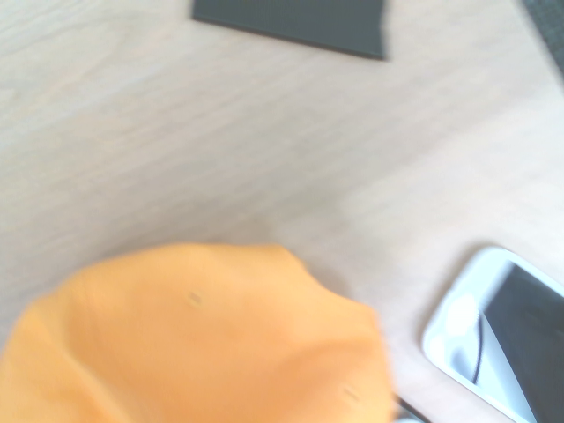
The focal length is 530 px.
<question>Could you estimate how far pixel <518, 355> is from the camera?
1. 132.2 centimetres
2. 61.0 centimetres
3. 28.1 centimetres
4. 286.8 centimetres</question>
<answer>3</answer>
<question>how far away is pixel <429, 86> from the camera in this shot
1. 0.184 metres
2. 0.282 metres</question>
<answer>2</answer>
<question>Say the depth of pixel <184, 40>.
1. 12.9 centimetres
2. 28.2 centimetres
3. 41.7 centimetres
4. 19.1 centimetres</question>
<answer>2</answer>
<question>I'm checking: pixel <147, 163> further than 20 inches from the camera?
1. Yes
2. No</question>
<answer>2</answer>
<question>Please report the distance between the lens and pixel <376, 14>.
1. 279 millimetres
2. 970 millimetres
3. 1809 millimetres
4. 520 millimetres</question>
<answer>1</answer>
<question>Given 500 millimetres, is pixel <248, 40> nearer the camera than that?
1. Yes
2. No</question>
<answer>1</answer>
